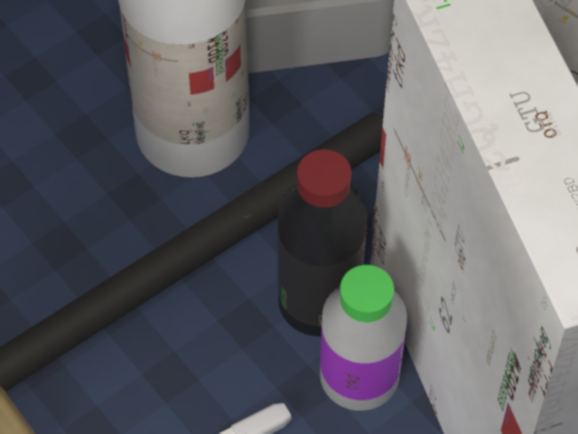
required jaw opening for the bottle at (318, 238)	0.050 metres.
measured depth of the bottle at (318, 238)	1.049 metres.
